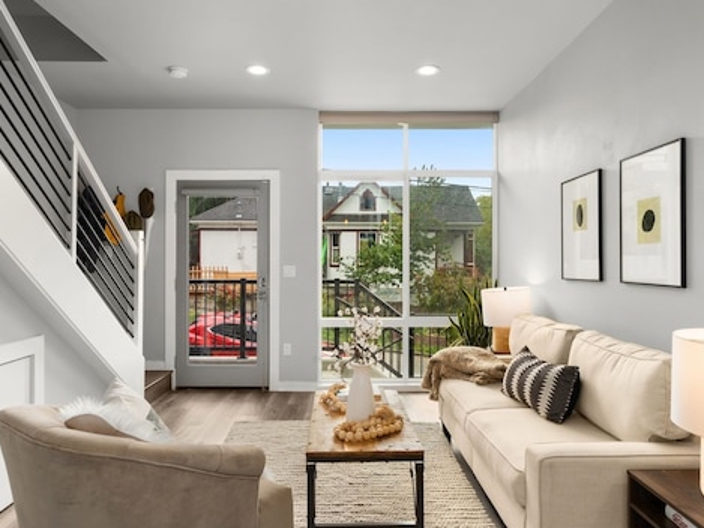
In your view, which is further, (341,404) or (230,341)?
(230,341)

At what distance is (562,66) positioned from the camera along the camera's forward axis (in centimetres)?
350

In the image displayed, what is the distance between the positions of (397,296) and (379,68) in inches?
84.9

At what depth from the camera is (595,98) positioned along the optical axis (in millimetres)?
3065

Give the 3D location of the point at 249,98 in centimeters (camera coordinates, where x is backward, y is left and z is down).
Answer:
(-448, 87, -141)

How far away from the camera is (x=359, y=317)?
2.89m

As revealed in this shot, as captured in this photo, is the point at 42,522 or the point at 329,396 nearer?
the point at 42,522

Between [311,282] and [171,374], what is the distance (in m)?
1.52

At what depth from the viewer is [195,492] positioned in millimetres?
1453

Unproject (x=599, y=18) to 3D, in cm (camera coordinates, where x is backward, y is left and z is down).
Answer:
(-298, -139, -138)

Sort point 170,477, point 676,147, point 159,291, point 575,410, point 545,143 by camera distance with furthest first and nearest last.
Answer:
point 159,291
point 545,143
point 575,410
point 676,147
point 170,477

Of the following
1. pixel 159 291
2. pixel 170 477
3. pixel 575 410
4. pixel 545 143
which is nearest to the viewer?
pixel 170 477

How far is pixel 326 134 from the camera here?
5.03 meters

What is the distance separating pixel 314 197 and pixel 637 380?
3.27 meters

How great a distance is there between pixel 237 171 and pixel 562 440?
357 centimetres

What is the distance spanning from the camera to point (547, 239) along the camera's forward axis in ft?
12.7

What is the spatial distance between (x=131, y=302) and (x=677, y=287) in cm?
392

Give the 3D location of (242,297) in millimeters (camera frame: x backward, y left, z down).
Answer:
(-4980, 1026, 314)

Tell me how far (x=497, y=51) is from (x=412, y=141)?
1616mm

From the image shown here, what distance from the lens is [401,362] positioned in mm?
5100

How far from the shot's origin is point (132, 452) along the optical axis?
55.0 inches

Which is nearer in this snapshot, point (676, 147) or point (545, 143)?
point (676, 147)

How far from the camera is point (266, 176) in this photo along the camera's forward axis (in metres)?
4.85
